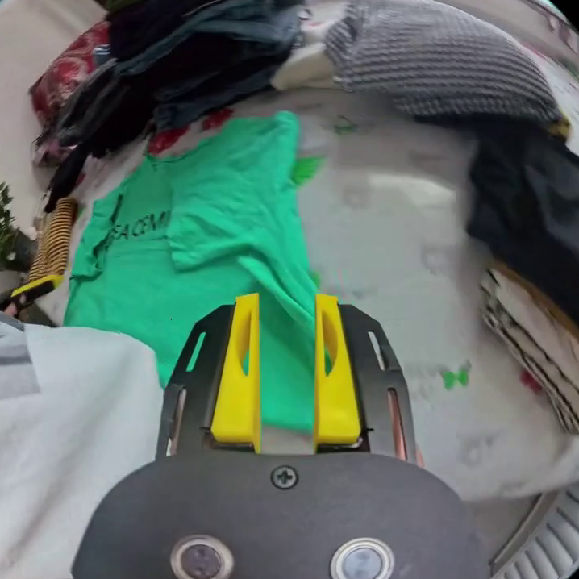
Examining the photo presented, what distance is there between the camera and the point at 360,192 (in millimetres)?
257

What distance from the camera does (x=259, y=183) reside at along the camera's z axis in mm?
288

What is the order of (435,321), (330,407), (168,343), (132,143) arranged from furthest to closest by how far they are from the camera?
(132,143) → (168,343) → (435,321) → (330,407)

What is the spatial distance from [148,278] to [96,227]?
0.876 ft

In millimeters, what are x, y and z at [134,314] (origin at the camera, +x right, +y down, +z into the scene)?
(-235, 34, 295)

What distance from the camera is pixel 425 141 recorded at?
252 millimetres

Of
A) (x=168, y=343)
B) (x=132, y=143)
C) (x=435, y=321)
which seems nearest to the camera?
(x=435, y=321)

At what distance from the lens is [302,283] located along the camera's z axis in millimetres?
238

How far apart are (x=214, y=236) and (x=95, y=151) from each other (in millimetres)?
671

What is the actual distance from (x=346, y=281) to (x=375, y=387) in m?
0.174

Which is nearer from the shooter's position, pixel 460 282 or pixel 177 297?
pixel 460 282

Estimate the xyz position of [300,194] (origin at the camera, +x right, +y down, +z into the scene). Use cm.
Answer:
(1.5, -12.1, 27.8)

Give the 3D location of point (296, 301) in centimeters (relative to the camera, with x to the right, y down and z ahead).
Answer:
(0.7, 1.2, 23.5)

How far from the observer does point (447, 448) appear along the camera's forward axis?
16.5 centimetres

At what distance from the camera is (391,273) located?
0.225 m

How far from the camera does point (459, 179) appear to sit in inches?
8.96

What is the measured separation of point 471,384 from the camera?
17.7cm

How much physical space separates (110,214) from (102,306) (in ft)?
0.703

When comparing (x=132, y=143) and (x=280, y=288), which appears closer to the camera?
(x=280, y=288)

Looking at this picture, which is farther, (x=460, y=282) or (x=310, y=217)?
(x=310, y=217)

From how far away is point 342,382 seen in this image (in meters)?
0.072

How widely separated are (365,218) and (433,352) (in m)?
0.161

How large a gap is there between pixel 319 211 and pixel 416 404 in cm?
23.6
